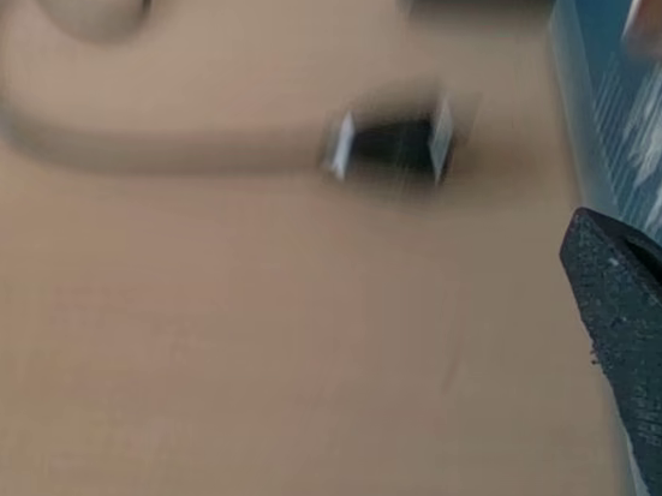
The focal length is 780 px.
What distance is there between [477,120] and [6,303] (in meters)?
0.186

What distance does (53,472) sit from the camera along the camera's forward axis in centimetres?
21.7

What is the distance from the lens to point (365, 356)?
25.0cm

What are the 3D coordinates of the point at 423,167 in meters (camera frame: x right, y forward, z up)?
(0.030, 0.273, 0.028)

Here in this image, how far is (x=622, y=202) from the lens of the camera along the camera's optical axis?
0.266 m

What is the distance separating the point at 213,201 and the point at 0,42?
0.116 m

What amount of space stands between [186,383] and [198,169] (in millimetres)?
82

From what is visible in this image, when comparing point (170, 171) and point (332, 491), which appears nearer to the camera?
point (332, 491)

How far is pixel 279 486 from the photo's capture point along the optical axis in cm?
22.5

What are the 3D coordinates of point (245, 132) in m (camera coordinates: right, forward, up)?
(-0.033, 0.291, 0.044)

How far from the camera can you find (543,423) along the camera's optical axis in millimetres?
247

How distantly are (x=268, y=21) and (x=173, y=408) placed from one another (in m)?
0.171

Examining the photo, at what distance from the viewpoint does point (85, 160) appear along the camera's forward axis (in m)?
0.275

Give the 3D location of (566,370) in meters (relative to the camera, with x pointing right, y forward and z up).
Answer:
(0.073, 0.257, -0.039)

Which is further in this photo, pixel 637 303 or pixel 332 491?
pixel 332 491

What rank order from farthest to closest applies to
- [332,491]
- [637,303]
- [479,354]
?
[479,354], [332,491], [637,303]

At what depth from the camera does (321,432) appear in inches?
9.28

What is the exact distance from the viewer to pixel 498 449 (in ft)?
0.789

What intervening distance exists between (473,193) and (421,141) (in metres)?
0.032

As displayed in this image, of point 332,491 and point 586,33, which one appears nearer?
point 332,491

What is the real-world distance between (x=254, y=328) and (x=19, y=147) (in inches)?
4.45

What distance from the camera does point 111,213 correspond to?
265 mm

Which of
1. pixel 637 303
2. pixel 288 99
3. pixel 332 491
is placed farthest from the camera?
pixel 288 99
